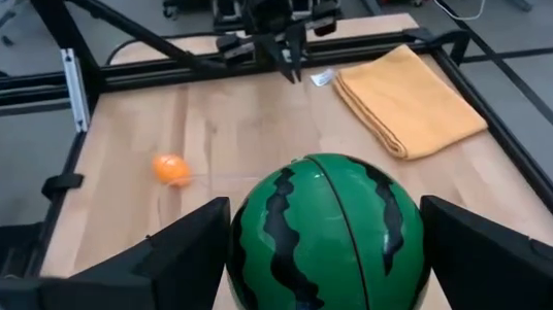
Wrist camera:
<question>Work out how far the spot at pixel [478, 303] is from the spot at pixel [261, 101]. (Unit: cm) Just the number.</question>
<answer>53.3</answer>
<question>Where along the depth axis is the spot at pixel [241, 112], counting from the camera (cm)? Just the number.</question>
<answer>57.5</answer>
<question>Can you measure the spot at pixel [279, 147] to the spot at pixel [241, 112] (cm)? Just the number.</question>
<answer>10.0</answer>
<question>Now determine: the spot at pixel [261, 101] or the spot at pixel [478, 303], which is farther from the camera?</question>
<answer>spot at pixel [261, 101]</answer>
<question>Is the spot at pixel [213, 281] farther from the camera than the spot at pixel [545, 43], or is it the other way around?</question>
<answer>spot at pixel [545, 43]</answer>
